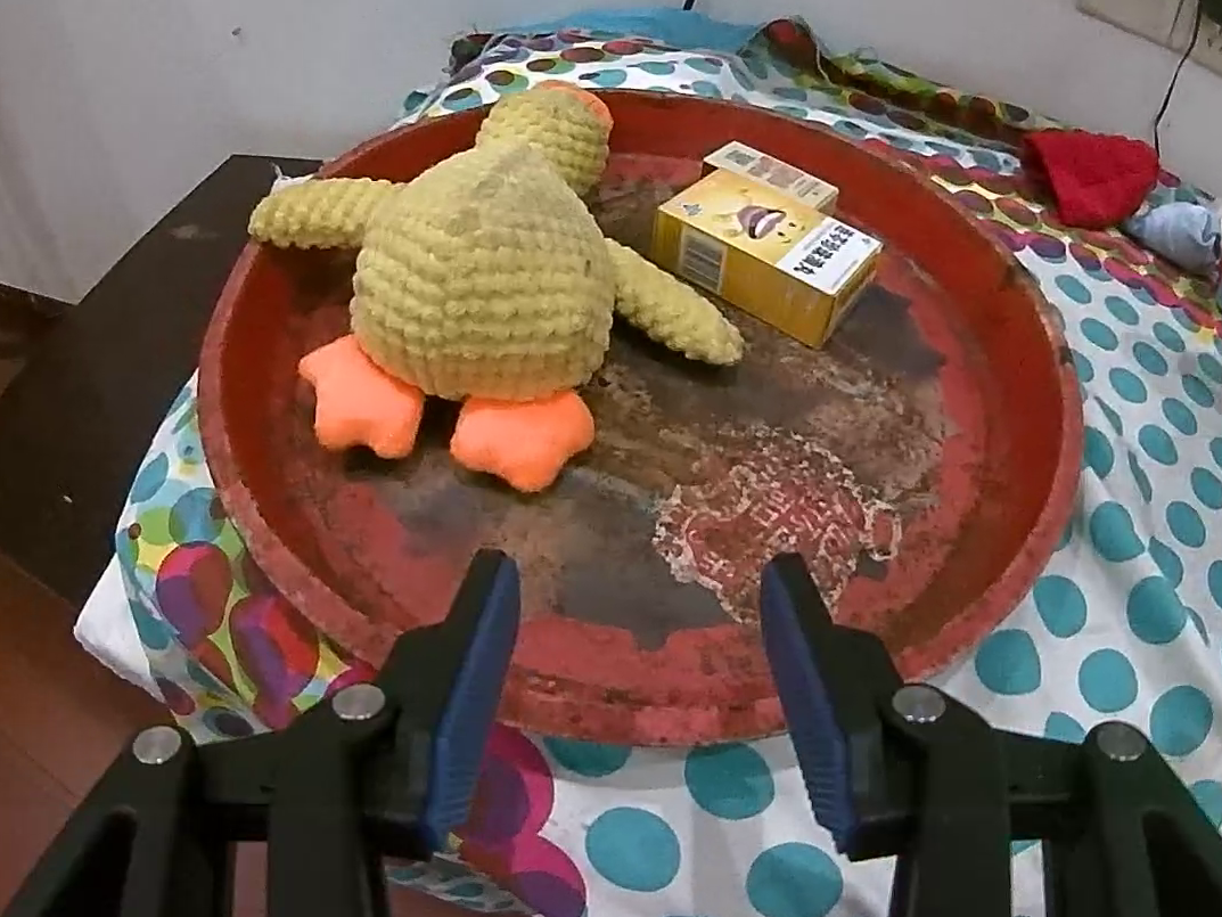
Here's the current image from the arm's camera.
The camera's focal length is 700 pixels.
the small box seen at x=792, y=265 max extent:
9.0 centimetres
distance camera to the small box seen at x=792, y=265:
27.0 centimetres
the dotted cloth range from camera:
16.9 centimetres
